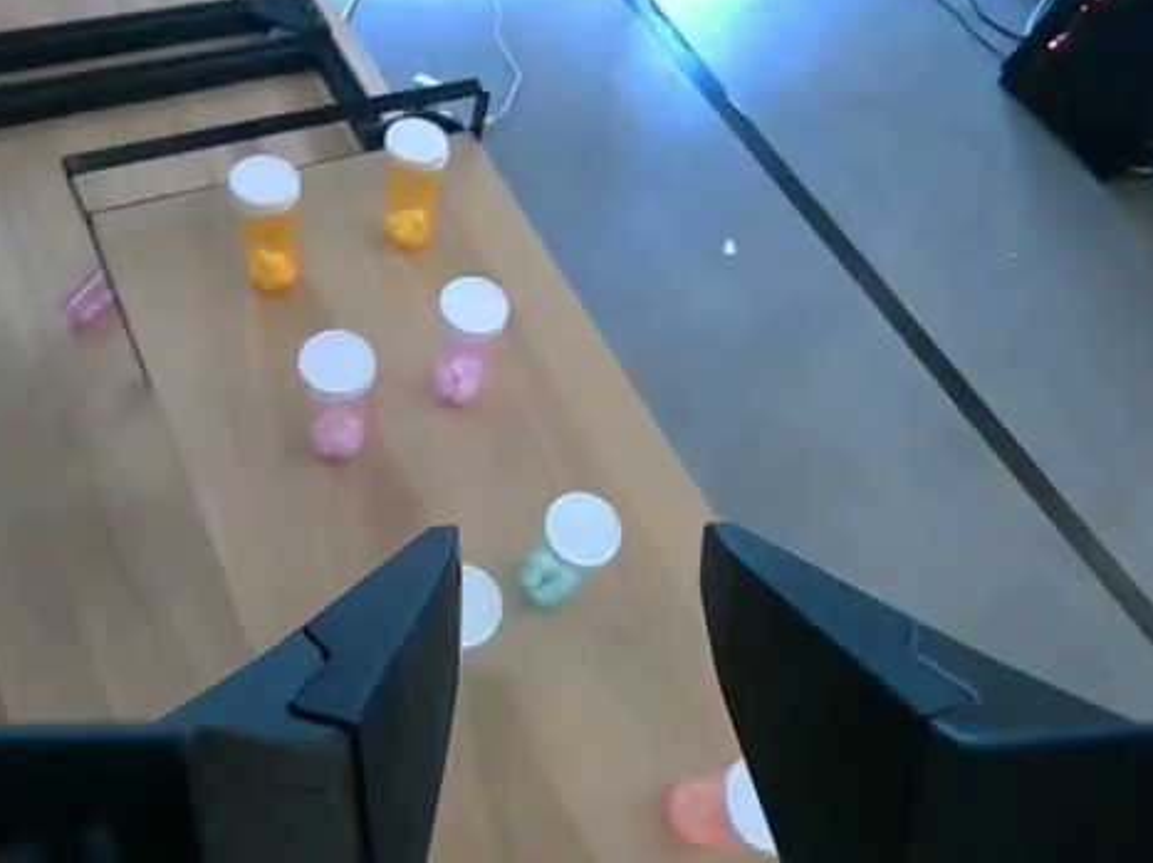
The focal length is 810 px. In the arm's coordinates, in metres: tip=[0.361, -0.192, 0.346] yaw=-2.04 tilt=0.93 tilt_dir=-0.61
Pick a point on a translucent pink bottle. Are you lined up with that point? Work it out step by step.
Translucent pink bottle: at (471, 305)
Where the gripper would land, going straight down: (414, 819)
Offset right in the image: about -0.003 m
Offset up in the image: about 0.157 m
Image right, in the arm's axes = (cos(yaw), sin(yaw)) = (cos(-2.04), sin(-2.04)) = (-0.452, -0.892)
Image up, in the arm's axes = (-sin(yaw), cos(yaw)) = (0.892, -0.452)
Move = offset right * image right + offset up * image up = -0.003 * (-0.452, -0.892) + 0.157 * (0.892, -0.452) = (0.141, -0.068) m
Target = tip + move = (0.361, -0.192) + (0.141, -0.068) = (0.502, -0.260) m
Length of the move = sqrt(0.141^2 + (-0.068)^2) = 0.157 m
Lined up (within 0.02 m)? 0.157 >= 0.02, so no
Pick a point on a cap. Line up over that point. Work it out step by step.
Cap: at (582, 518)
Where the gripper would land, going straight down: (414, 819)
Offset right in the image: about 0.038 m
Offset up in the image: about 0.073 m
Image right, in the arm's axes = (cos(yaw), sin(yaw)) = (cos(-2.04), sin(-2.04)) = (-0.452, -0.892)
Image up, in the arm's axes = (-sin(yaw), cos(yaw)) = (0.892, -0.452)
Move = offset right * image right + offset up * image up = 0.038 * (-0.452, -0.892) + 0.073 * (0.892, -0.452) = (0.048, -0.067) m
Target = tip + move = (0.361, -0.192) + (0.048, -0.067) = (0.409, -0.259) m
Length of the move = sqrt(0.048^2 + (-0.067)^2) = 0.082 m
Lined up already (within 0.02 m)? 0.082 >= 0.02, so no
